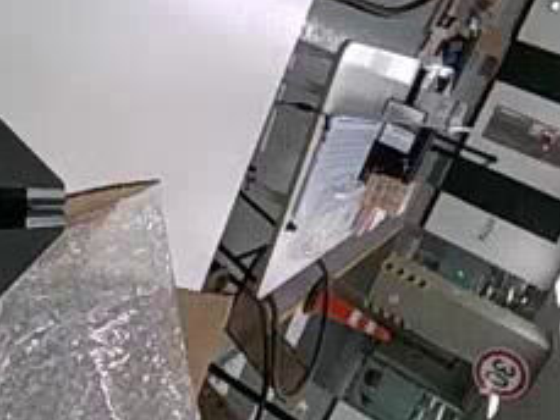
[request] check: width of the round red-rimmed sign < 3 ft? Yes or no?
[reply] yes
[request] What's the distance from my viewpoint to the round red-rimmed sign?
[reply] roughly 14.9 ft
